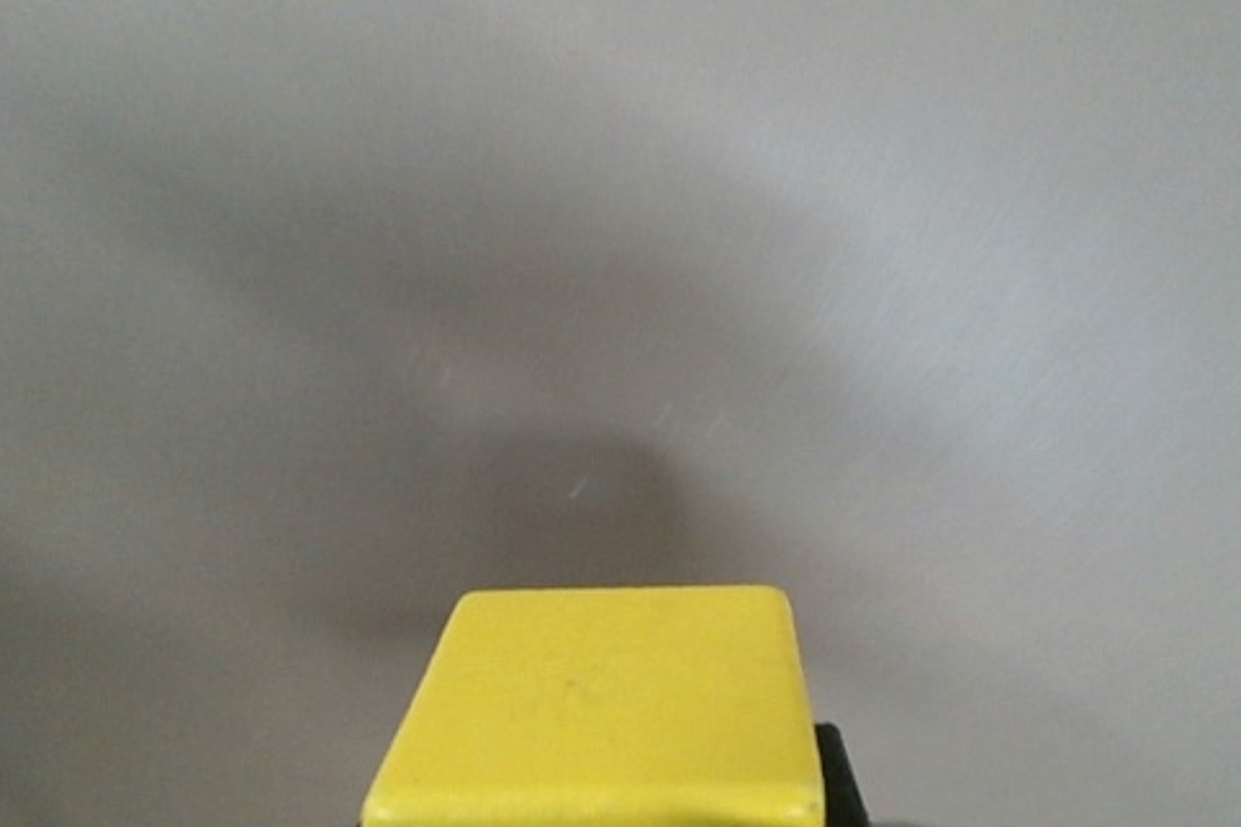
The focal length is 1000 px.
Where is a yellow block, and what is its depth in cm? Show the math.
Location: (594, 815)
Opposite edges: (363, 816), (823, 816)
Apparent size = 823 - 363 = 460 px
Actual size ≈ 5.0 cm
Depth = focal length · actual size / apparent size = 1000 · 5.0 / 460 = 10.9 cm
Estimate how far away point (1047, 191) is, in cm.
21.5
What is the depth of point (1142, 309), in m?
0.22
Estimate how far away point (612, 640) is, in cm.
13.8
